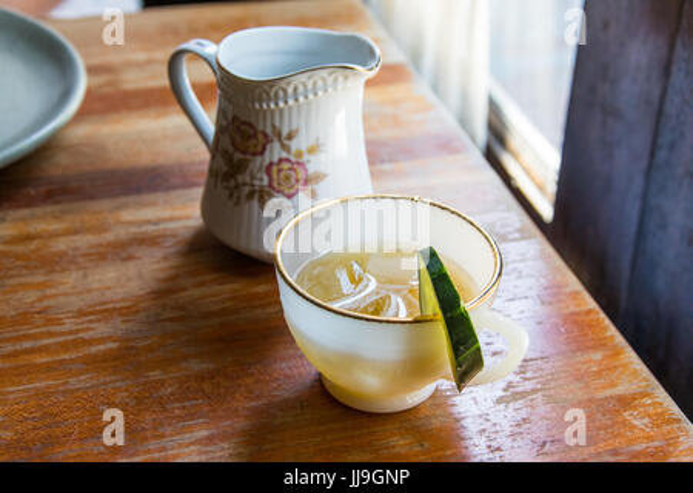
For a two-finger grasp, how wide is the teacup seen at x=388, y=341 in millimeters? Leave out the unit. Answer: 88
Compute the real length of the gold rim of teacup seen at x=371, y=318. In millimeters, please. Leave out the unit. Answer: 88
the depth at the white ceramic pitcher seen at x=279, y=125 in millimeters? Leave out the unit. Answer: 546
